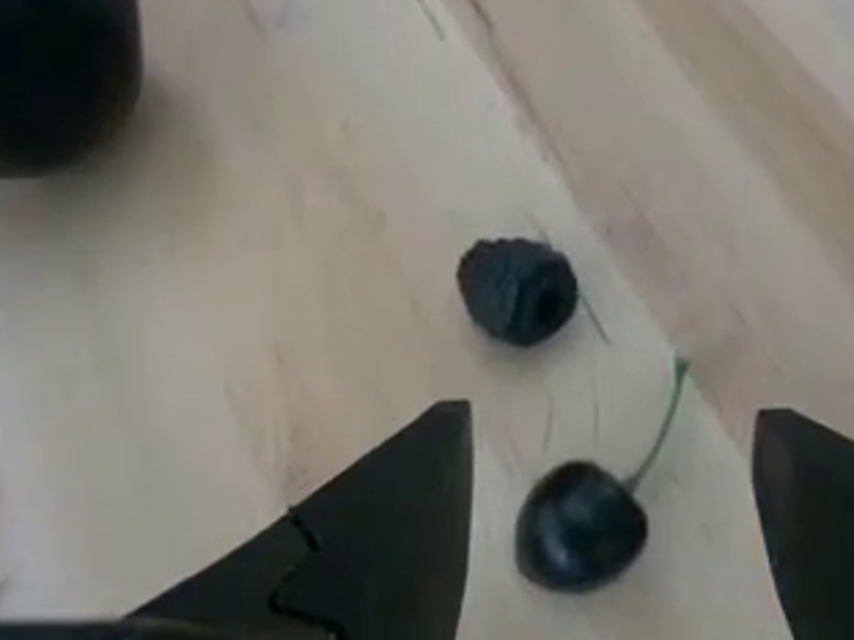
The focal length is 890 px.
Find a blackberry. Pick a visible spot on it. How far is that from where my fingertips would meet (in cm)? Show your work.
Where the fingertips would meet: at (617, 441), depth: about 11.0 cm
Blackberry: at (514, 292), depth: about 18.2 cm
Ahead = object depth - fingertip depth = 18.2 - 11.0 = 7.2 cm
Right of the fingertips: about -1.4 cm
Down from the fingertips: about -1.8 cm
Total distance = sqrt(ahead^2 + right^2 + down^2) = sqrt(7.2^2 + (-1.4)^2 + (-1.8)^2) = 7.6 cm
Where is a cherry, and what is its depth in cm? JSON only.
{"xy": [583, 526], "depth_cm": 16.3}
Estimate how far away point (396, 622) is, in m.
0.071
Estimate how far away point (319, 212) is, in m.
0.208
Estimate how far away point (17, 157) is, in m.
0.180
